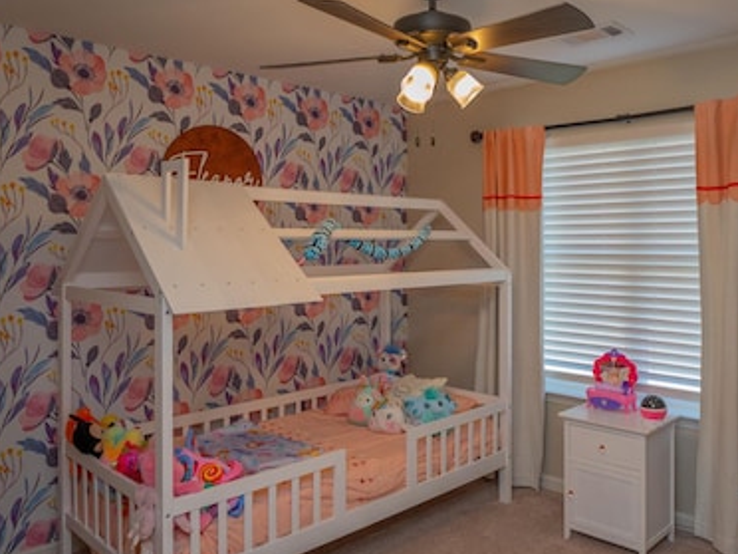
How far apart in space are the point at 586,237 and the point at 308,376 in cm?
189

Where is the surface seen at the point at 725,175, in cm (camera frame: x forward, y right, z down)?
(296, 172, -49)

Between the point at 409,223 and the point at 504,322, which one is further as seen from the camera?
the point at 409,223

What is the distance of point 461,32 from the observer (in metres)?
2.06

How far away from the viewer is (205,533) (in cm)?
255

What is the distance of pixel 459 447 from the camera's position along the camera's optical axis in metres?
3.40

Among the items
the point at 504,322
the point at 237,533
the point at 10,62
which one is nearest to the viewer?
the point at 237,533

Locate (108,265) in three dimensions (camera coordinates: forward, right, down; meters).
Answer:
(3.22, -1.19, -0.06)

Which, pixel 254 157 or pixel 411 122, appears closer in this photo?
pixel 254 157

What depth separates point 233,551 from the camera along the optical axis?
2.60 meters

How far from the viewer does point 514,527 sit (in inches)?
133

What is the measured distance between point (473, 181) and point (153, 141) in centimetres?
190

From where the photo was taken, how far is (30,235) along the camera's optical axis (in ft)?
10.5

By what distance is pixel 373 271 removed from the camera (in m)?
4.15

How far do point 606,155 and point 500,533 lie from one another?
2.12 metres

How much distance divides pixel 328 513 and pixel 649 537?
1.52 metres

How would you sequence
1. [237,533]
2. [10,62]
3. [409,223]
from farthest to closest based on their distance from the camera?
[409,223] → [10,62] → [237,533]

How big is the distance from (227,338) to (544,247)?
1.92m

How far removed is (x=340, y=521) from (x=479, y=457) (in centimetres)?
97

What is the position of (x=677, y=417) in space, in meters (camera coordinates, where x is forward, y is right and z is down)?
(3.12, 1.55, 0.71)

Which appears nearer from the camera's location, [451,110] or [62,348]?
[62,348]

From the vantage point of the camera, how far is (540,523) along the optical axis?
3.40m

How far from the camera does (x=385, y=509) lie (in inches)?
120
